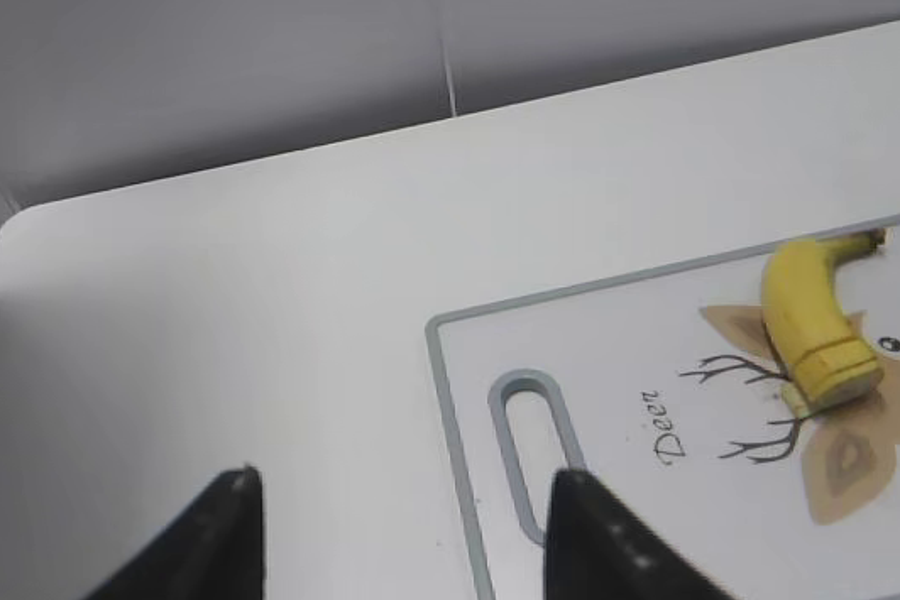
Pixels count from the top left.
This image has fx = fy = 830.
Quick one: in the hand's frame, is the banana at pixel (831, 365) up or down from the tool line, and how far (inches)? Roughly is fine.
The up/down offset of the banana at pixel (831, 365) from the tool axis, in the gripper's own frame, is 4 inches down.
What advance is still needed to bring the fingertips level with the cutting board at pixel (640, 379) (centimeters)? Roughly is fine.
31 centimeters in the pointing direction.
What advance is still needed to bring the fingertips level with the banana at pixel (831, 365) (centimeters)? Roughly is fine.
27 centimeters in the pointing direction.
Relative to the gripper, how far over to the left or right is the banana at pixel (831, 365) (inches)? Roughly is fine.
Probably 8 inches right.
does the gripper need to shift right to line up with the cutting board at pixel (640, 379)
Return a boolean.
True
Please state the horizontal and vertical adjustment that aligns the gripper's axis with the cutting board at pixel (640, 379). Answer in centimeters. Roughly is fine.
The gripper should go 13 centimeters right and 12 centimeters down.
